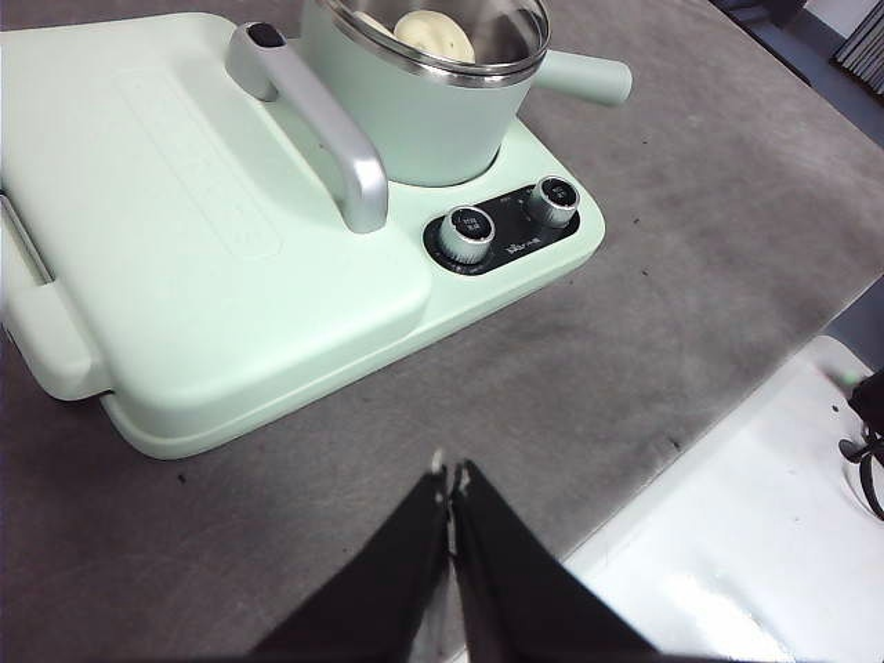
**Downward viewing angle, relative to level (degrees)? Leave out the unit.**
51

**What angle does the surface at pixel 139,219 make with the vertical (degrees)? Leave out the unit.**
88

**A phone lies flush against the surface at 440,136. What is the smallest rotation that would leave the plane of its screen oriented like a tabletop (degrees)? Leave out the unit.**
86

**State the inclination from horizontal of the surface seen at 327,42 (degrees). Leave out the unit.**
88

